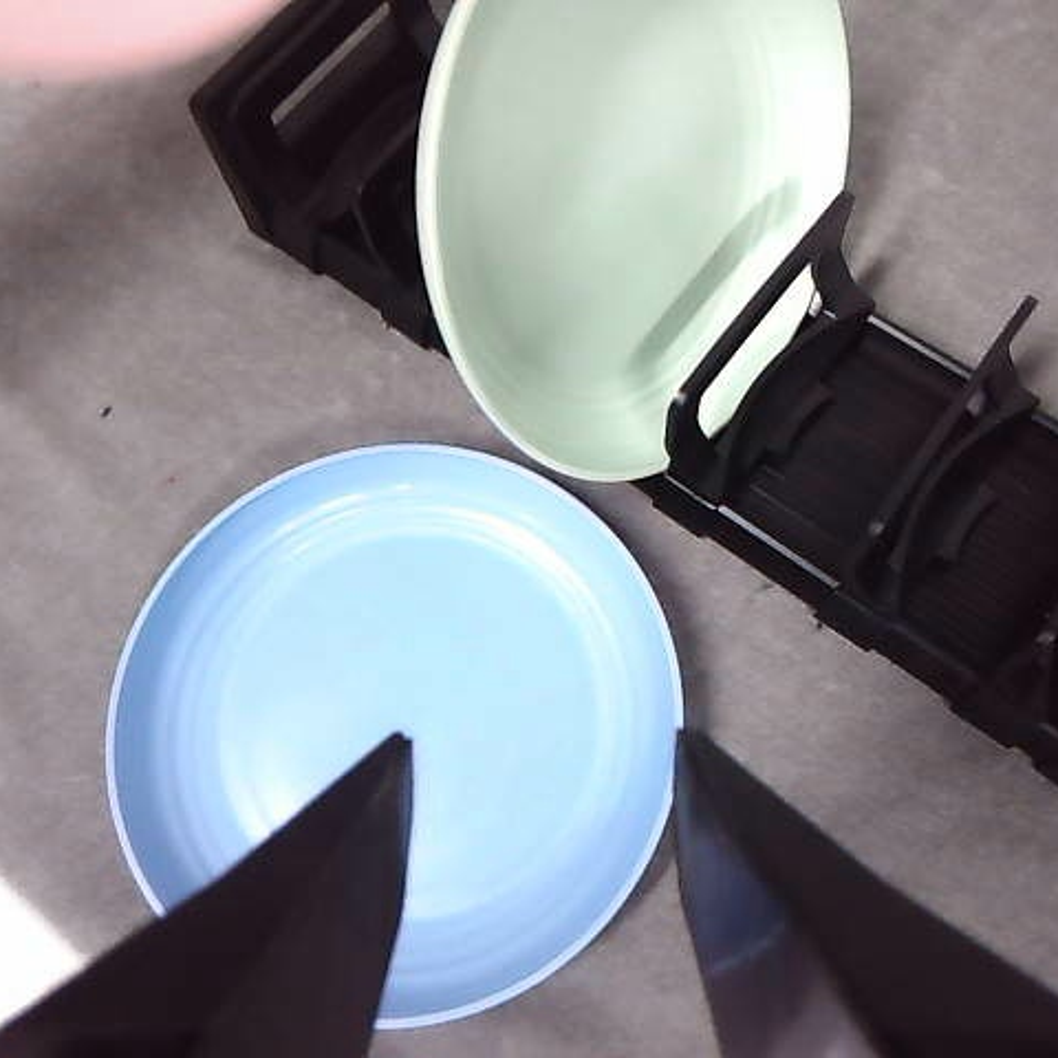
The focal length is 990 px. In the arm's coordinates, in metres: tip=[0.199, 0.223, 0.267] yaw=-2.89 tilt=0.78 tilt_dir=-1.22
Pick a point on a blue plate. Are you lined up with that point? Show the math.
Blue plate: at (400, 715)
Spot straight below the gripper: (603, 880)
Error right in the picture: about -0.074 m
Error up in the picture: about 0.058 m
Picture right, in the arm's axes = (cos(yaw), sin(yaw)) = (cos(-2.89), sin(-2.89)) = (-0.969, -0.249)
Picture up, in the arm's axes = (-sin(yaw), cos(yaw)) = (0.249, -0.969)
Move = error right * picture right + error up * picture up = -0.074 * (-0.969, -0.249) + 0.058 * (0.249, -0.969) = (0.086, -0.038) m
New position = tip + move = (0.199, 0.223) + (0.086, -0.038) = (0.285, 0.185) m
Distance to move = sqrt(0.086^2 + (-0.038)^2) = 0.094 m
Lined up (within 0.02 m)? 0.094 >= 0.02, so no
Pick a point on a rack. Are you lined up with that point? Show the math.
Rack: at (962, 554)
Spot straight below the gripper: (603, 880)
Error right in the picture: about 0.135 m
Error up in the picture: about 0.117 m
Picture right, in the arm's axes = (cos(yaw), sin(yaw)) = (cos(-2.89), sin(-2.89)) = (-0.969, -0.249)
Picture up, in the arm's axes = (-sin(yaw), cos(yaw)) = (0.249, -0.969)
Move = error right * picture right + error up * picture up = 0.135 * (-0.969, -0.249) + 0.117 * (0.249, -0.969) = (-0.102, -0.147) m
New position = tip + move = (0.199, 0.223) + (-0.102, -0.147) = (0.097, 0.076) m
Distance to move = sqrt((-0.102)^2 + (-0.147)^2) = 0.179 m
Lined up (within 0.02 m)? 0.179 >= 0.02, so no
